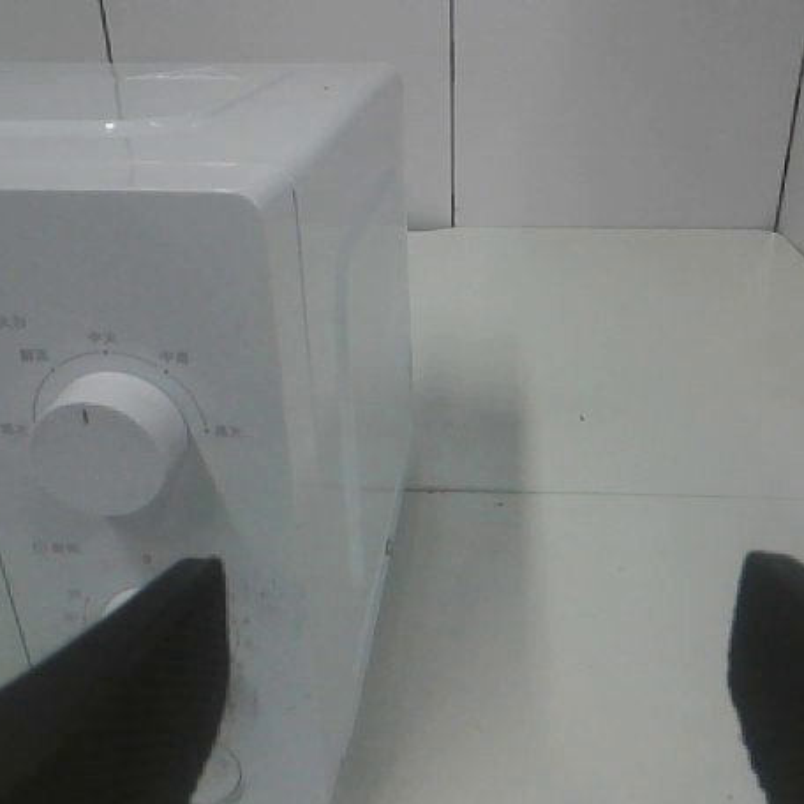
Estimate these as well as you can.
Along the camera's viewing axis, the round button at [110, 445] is twenty-three centimetres out.
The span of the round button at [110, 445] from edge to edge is four centimetres.
